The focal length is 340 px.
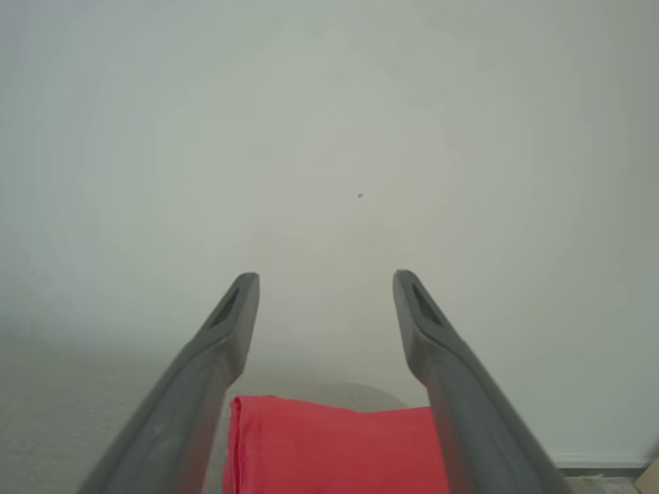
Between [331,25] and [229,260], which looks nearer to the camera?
[331,25]

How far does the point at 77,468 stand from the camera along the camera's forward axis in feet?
0.771

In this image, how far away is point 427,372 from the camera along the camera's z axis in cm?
7.8

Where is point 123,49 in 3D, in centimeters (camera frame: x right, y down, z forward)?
(-22.6, -21.7, 38.5)

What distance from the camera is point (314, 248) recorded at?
18.79 inches

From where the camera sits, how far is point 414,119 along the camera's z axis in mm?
437

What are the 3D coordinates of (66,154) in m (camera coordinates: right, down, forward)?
(-0.313, -0.110, 0.411)

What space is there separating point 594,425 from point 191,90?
926 mm

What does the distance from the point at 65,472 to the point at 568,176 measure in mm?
648

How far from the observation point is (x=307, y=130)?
0.430m

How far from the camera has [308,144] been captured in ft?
1.426

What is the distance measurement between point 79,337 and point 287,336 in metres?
0.299

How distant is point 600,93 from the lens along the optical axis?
443 mm

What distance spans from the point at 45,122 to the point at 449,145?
0.490 meters

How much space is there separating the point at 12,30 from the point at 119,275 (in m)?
0.293

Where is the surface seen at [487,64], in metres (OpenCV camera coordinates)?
(0.195, -0.224, 0.421)

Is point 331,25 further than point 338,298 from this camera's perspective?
No

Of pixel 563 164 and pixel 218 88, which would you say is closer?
pixel 218 88

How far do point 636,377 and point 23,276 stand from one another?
41.53 inches

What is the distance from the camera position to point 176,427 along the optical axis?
59mm

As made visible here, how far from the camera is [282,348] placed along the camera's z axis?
0.519 m
